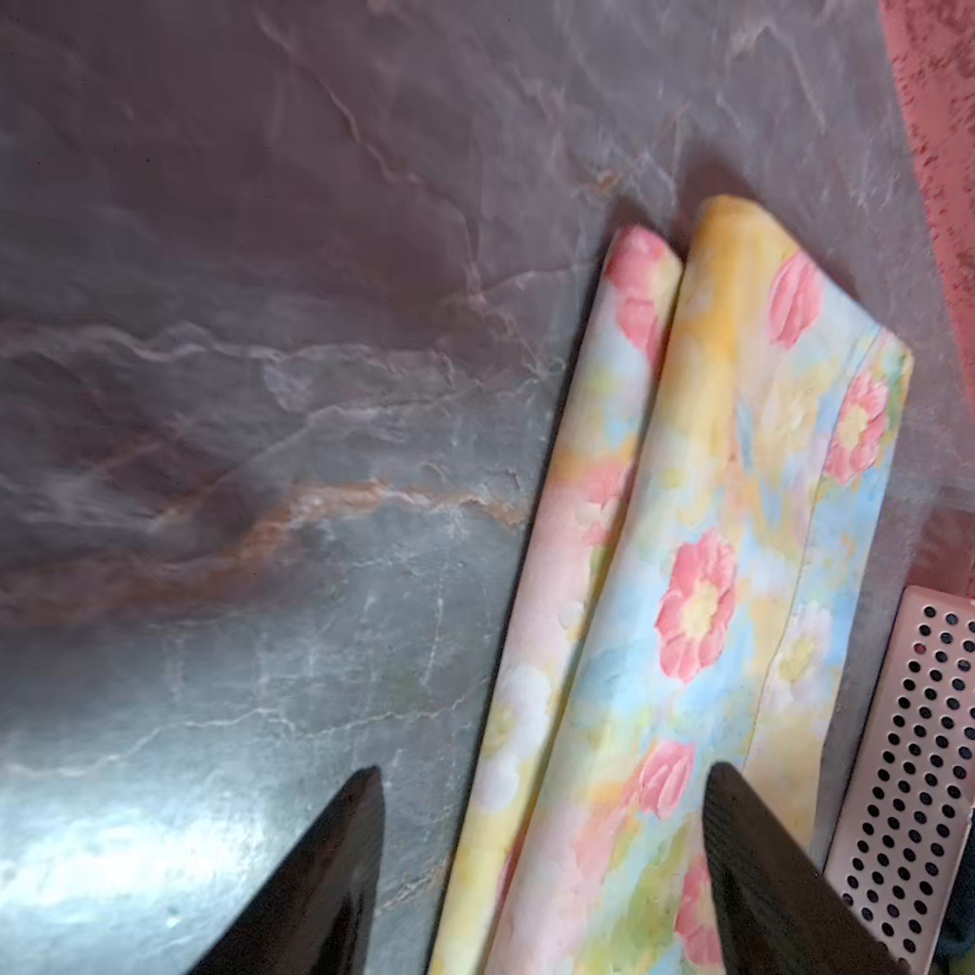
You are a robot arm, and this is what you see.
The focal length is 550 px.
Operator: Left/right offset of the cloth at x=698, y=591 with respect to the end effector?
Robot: Right by 5.0 centimeters.
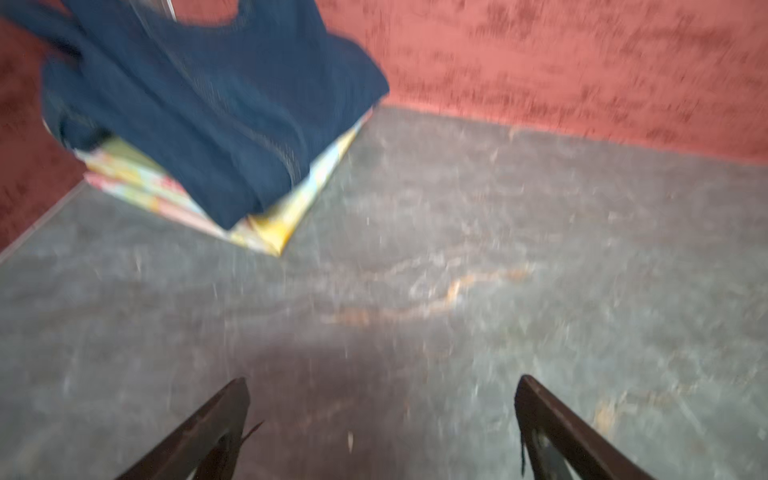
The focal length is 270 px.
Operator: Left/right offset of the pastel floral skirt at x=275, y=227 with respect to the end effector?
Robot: Left by 7.9 centimeters.
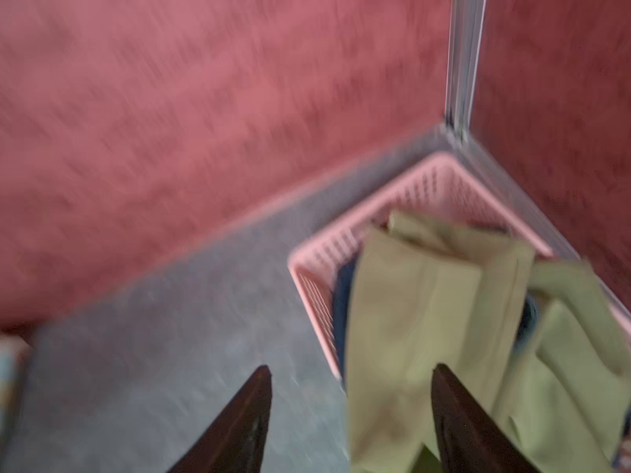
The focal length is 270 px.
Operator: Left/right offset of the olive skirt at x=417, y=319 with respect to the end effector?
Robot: Right by 5.7 centimeters.
